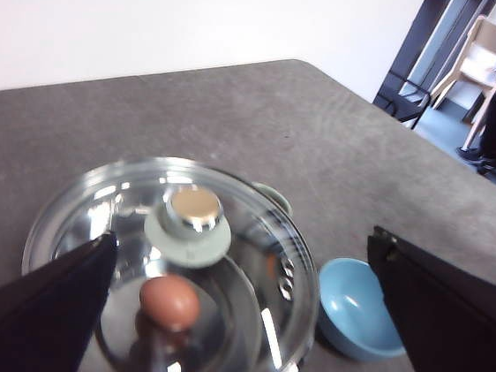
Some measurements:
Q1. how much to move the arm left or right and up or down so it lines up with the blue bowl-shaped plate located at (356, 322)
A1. Correction is 135 mm right and 280 mm down.

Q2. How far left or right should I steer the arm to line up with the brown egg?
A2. 67 mm left, roughly.

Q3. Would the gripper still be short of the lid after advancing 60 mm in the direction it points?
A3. yep

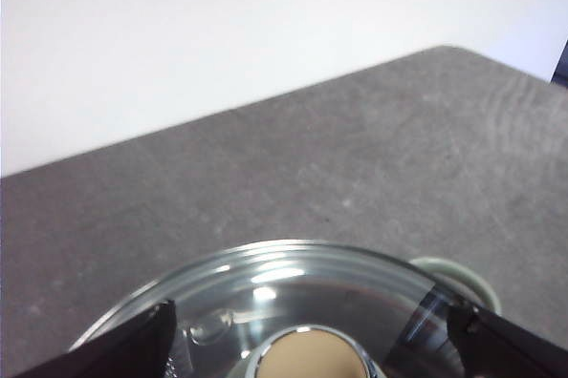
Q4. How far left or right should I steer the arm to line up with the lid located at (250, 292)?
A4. 38 mm left, roughly.

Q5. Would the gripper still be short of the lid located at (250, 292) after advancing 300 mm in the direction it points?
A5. nope

